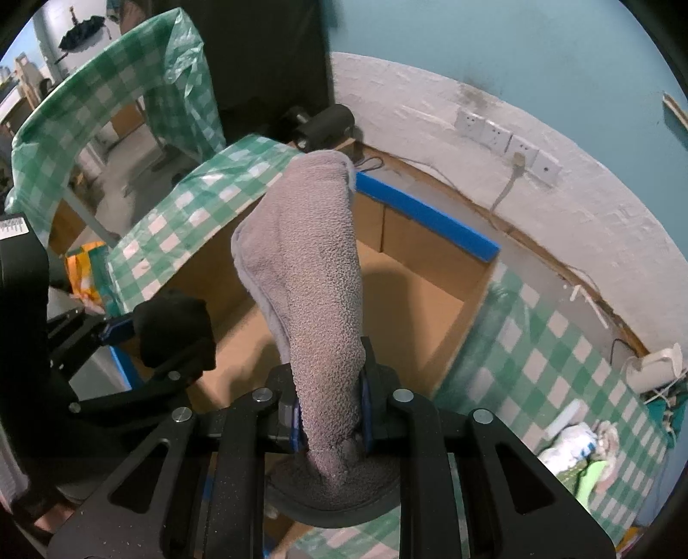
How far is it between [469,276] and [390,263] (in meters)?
0.107

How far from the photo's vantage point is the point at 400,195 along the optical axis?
24.1 centimetres

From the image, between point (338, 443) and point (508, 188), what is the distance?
2.810 feet

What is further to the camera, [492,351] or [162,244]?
[162,244]

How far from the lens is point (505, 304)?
0.865 ft

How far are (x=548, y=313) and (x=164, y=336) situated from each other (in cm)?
39.3

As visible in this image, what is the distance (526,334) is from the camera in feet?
0.809

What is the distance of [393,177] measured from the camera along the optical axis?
0.913 m

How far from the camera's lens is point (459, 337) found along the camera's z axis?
172mm

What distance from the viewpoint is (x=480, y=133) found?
1.948 ft

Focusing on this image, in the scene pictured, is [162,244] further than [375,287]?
Yes

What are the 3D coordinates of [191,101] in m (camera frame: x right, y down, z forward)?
(-0.287, -0.359, 0.393)

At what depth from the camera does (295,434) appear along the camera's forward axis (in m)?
0.068

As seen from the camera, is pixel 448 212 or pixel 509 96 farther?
pixel 448 212

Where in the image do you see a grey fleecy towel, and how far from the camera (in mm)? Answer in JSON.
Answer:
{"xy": [317, 274], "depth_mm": 107}

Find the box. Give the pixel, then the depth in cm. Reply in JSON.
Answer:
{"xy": [425, 214], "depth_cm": 23.4}

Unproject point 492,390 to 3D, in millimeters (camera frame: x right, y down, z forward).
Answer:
(169, 118, 226)

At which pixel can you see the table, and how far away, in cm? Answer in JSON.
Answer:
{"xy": [537, 344], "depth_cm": 24.2}

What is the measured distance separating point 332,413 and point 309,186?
0.343 feet

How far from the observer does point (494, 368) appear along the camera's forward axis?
233 millimetres
